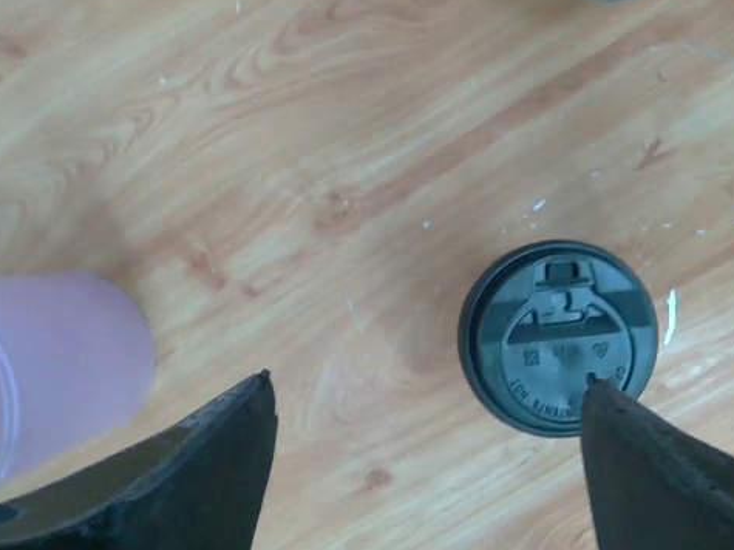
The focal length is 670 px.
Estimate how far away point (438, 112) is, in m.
0.406
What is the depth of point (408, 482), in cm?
42.3
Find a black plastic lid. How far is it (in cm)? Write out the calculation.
Pixel: (555, 323)
Opposite edges: (474, 388), (639, 281)
Size in the image = sqrt((639 - 474)^2 + (388 - 281)^2) = 197 px
Actual size ≈ 8.5 cm
Depth = focal length * actual size / size in the image = 670 * 8.5 / 197 = 28.9 cm
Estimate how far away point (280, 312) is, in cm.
41.6
